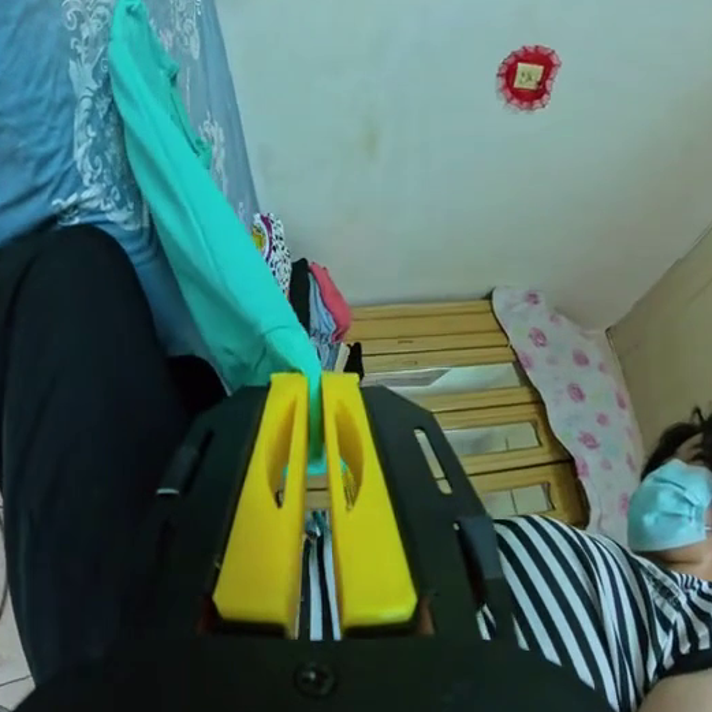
Does the point at (465,96) lie beyond 0.6m of the camera? Yes or no?
yes
The point at (499,487) and the point at (465,275): which is further from the camera?
point at (465,275)
How far is the point at (640,336) to the point at (465,96)? Report lengths in metres. Round it. Number only.
2.9
What's the as-the-crow-flies distance from the point at (503,190) to the point at (413,58)? Report lengths in metres. Round it. Number only.
0.9
From the camera's point of view, is the point at (503,190) more than 4m away? Yes or no?
no
i need the depth for the point at (640,336)
Report lengths in metres. Round it. Number only.
3.1
